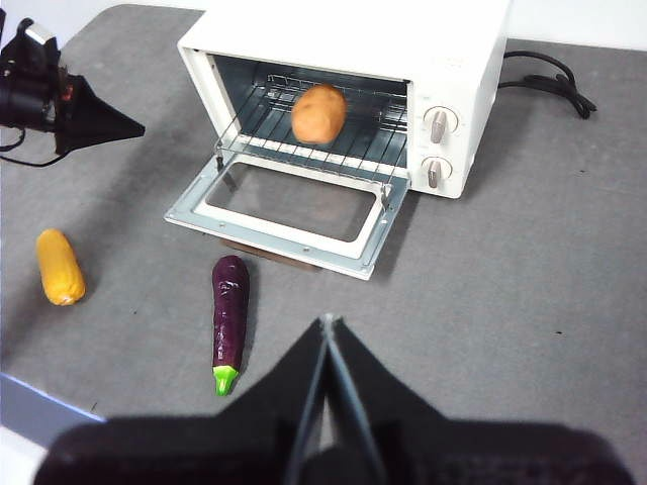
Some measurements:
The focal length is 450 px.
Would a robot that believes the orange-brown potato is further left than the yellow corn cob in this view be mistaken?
Yes
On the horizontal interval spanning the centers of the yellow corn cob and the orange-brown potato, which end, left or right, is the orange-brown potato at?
Right
